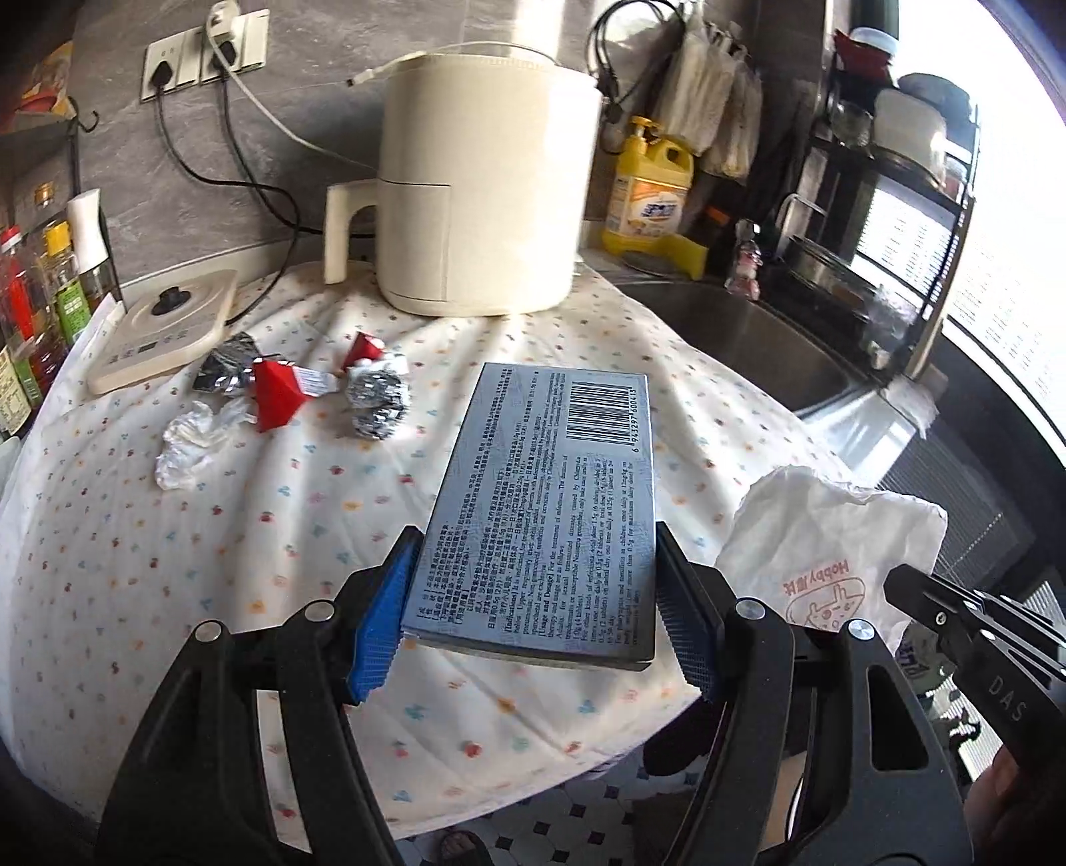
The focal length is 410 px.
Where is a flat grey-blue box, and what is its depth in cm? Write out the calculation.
Pixel: (546, 505)
Endpoints: (434, 507), (655, 524)
Apparent size = sqrt((655 - 434)^2 + (524 - 507)^2) = 222 px
Physical size: about 6.2 cm
Depth = focal length * physical size / apparent size = 410 * 6.2 / 222 = 11.5 cm
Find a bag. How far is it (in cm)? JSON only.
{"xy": [820, 546], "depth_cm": 14.4}
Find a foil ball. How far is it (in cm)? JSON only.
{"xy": [376, 400], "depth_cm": 24.0}
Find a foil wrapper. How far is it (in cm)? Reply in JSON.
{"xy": [224, 366], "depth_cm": 25.6}
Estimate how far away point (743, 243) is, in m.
0.505
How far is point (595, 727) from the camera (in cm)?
14.2
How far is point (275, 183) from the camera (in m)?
0.381
